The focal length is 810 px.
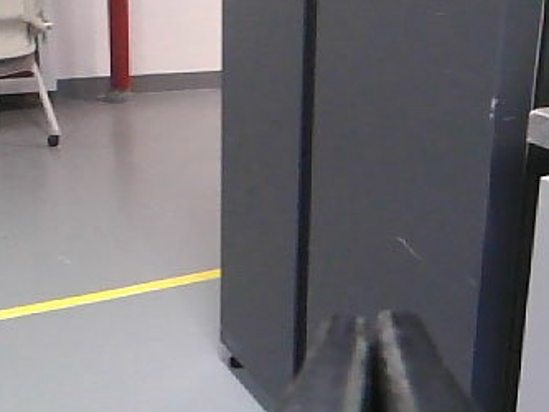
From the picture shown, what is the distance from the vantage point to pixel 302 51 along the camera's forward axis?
57.08 inches

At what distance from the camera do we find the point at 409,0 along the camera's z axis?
3.791ft

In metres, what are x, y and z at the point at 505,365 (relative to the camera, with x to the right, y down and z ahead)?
(0.320, 0.220, 1.131)

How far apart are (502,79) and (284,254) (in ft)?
2.387

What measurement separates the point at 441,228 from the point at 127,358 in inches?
44.64

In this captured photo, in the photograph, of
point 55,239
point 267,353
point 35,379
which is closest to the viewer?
point 267,353

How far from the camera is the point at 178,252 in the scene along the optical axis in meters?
2.703

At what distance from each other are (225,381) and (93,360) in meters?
0.338

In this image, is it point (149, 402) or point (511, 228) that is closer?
point (511, 228)

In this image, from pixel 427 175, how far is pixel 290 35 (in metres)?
0.449

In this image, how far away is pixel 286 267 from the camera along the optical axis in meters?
1.643

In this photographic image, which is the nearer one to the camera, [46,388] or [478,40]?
[478,40]

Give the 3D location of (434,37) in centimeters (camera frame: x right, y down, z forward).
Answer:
(22.3, -23.6, 111.6)

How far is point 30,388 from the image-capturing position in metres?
1.938

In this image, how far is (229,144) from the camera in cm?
180.3

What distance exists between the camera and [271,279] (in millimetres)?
1709

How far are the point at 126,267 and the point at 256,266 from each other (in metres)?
0.925

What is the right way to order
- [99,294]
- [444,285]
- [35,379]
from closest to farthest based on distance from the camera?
1. [444,285]
2. [35,379]
3. [99,294]

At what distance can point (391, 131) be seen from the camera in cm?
124.2

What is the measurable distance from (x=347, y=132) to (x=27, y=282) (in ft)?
4.722

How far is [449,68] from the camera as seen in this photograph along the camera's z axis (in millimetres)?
1099

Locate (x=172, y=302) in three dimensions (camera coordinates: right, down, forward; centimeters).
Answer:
(-28.8, 27.3, 236.8)

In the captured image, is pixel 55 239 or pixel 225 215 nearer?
pixel 225 215
